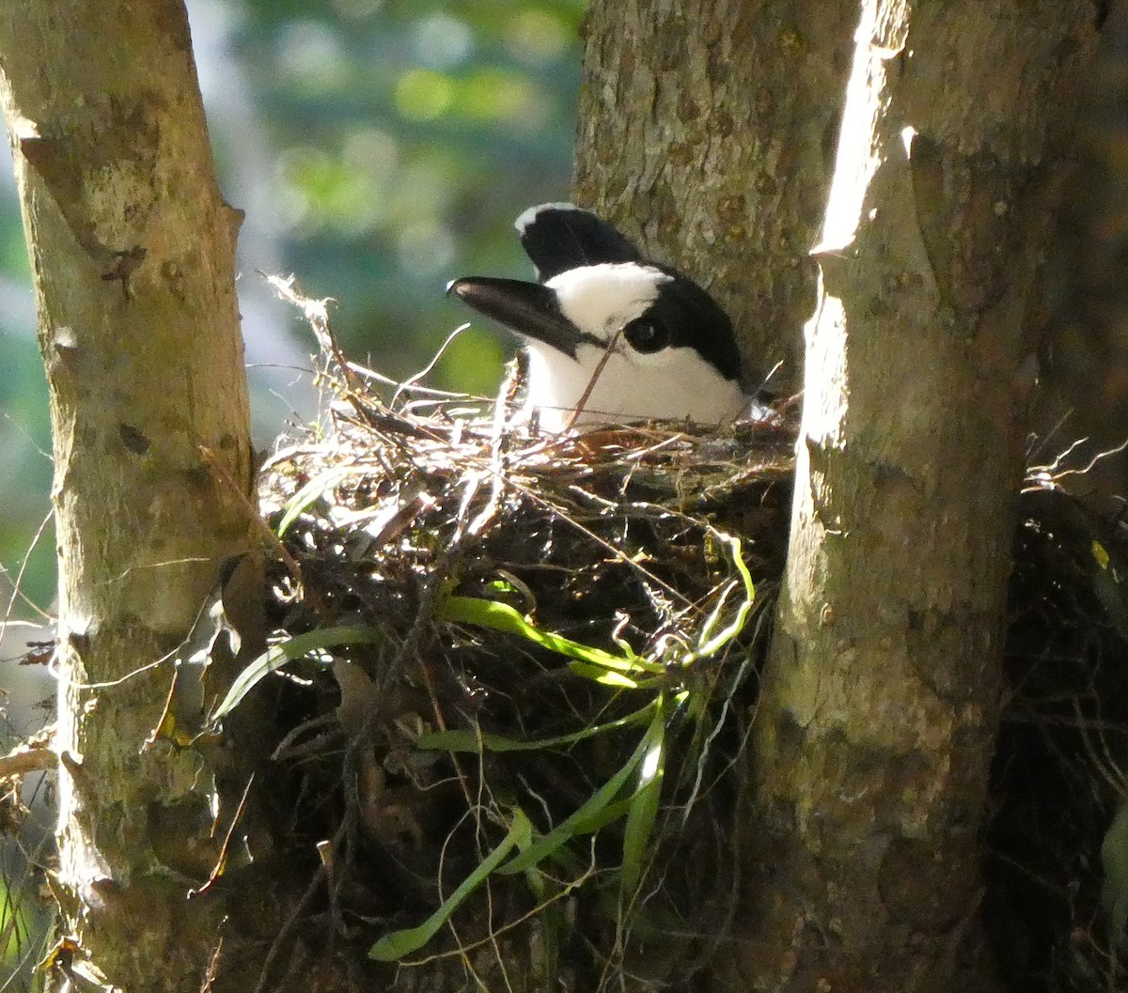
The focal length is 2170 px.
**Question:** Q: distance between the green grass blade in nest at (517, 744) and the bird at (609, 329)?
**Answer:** About 145mm.

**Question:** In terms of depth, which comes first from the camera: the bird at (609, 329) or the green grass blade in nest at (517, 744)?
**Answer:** The green grass blade in nest.

